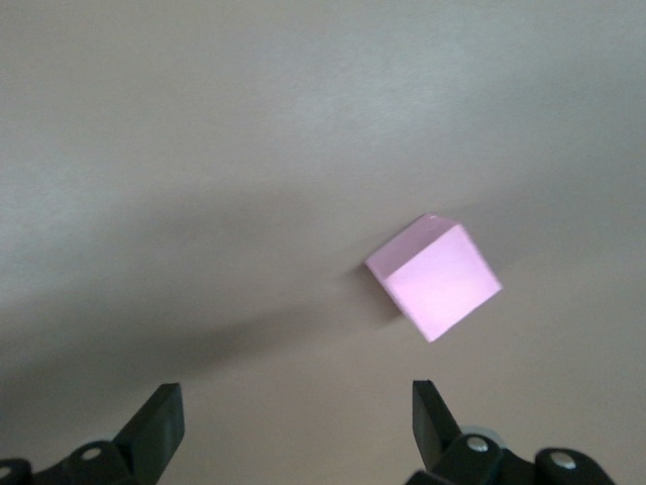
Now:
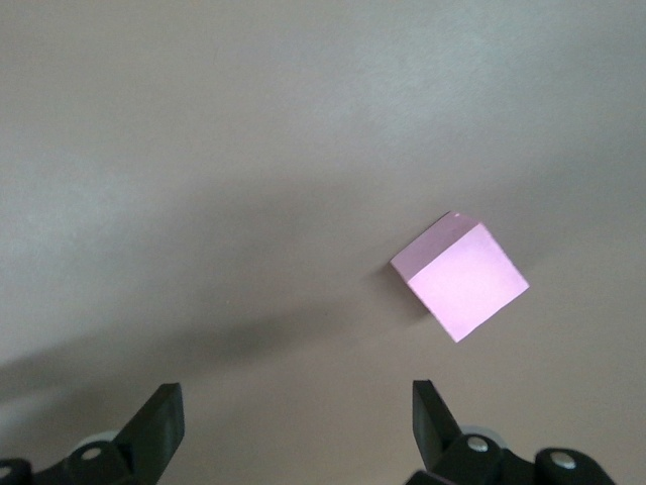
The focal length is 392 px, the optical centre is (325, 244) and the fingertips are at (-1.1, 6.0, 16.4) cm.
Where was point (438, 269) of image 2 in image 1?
[414, 269]
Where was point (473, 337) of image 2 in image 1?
[447, 337]
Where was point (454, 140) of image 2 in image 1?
[432, 144]
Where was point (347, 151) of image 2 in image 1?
[327, 148]
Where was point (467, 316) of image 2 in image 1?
[442, 316]
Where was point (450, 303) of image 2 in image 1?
[425, 303]
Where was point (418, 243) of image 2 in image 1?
[394, 243]
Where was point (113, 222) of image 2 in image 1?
[86, 223]
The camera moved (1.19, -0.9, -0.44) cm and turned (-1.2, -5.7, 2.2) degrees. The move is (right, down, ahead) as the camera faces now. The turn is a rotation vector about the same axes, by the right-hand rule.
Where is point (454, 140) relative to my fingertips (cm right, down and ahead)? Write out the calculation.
In image 1: (432, 144)
Lens distortion: small
Corrected for the turn = (432, 144) rotated by (1.2, 5.7, -2.2) degrees = (472, 127)
Disparity in x = 472 - 454 = 18 px
Pixels from centre = 472 - 325 = 147 px
Depth = (focal length * move right - pixels from centre * move ahead) / disparity = (392 * 1.19 - 147 * (-0.44)) / 18 = (466.48 - (-64.68)) / 18 = 531.16 / 18 = 29.5 cm
Right of the camera = (x - centre x) * depth / focal length = (454 - 325) * 29.5 / 392 = 9.7 cm
Down from the camera = (y - centre y) * depth / focal length = (140 - 244) * 29.5 / 392 = -7.8 cm
From the fingertips = (right, down, depth) - fingertips = (9.7, -7.8, 29.5) - (-1.1, 6.0, 16.4) = (10.8, -13.8, 13.1) cm
Between the fingers? no
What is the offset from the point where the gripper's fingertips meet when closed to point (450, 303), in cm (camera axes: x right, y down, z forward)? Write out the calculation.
In image 1: (425, 303)
Lens distortion: small
Corrected for the turn = (425, 303) rotated by (1.2, 5.7, -2.2) degrees = (470, 292)
Disparity in x = 470 - 450 = 20 px
Pixels from centre = 470 - 325 = 145 px
Depth = (focal length * move right - pixels from centre * move ahead) / disparity = (392 * 1.19 - 145 * (-0.44)) / 20 = (466.48 - (-63.8)) / 20 = 530.28 / 20 = 26.5 cm
Right of the camera = (x - centre x) * depth / focal length = (450 - 325) * 26.5 / 392 = 8.5 cm
Down from the camera = (y - centre y) * depth / focal length = (303 - 244) * 26.5 / 392 = 4.0 cm
From the fingertips = (right, down, depth) - fingertips = (8.5, 4.0, 26.5) - (-1.1, 6.0, 16.4) = (9.6, -2.0, 10.1) cm
Between the fingers? no
